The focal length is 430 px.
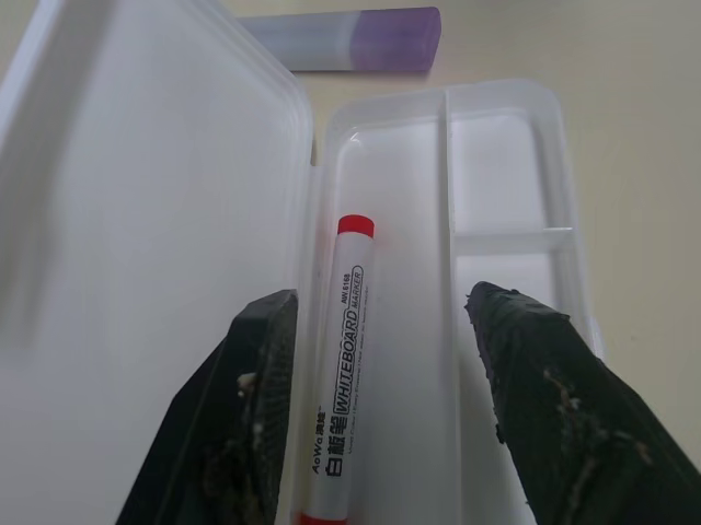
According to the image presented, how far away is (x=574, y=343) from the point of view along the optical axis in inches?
2.80

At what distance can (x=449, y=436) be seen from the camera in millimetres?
129

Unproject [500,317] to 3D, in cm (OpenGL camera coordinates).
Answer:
(3.0, -1.1, -8.7)

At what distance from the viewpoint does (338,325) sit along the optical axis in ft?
0.461

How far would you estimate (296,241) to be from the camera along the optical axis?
16.0cm

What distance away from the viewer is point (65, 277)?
0.295ft

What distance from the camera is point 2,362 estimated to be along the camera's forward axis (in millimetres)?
80

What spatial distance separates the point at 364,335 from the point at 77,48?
0.108m

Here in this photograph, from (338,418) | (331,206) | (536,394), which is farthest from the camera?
(331,206)

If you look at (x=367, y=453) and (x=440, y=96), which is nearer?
(x=367, y=453)

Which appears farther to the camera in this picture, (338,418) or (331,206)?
(331,206)

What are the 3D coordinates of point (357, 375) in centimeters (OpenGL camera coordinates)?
(0.2, -3.5, -13.7)

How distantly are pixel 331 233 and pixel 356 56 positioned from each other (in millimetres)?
82

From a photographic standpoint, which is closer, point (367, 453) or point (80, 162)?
point (80, 162)

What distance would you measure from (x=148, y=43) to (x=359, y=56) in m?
0.096

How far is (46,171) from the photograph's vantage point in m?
0.089

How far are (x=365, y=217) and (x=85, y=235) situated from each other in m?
0.086

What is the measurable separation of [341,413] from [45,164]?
10.0cm

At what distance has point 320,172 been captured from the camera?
17.2cm

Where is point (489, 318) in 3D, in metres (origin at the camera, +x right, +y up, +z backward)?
(0.029, -0.012, -0.092)

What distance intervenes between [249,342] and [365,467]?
0.079 metres

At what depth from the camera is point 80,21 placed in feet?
0.320

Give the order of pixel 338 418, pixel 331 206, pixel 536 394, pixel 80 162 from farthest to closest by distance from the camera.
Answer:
1. pixel 331 206
2. pixel 338 418
3. pixel 80 162
4. pixel 536 394
